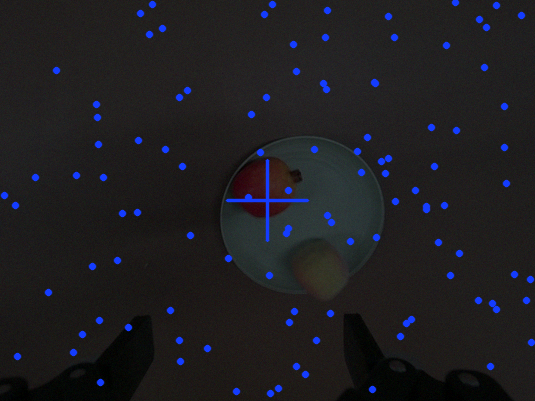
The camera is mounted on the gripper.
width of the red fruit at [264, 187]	7.8 cm
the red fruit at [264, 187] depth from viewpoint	39.6 cm
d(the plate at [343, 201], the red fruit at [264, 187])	12.8 cm
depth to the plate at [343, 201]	46.0 cm
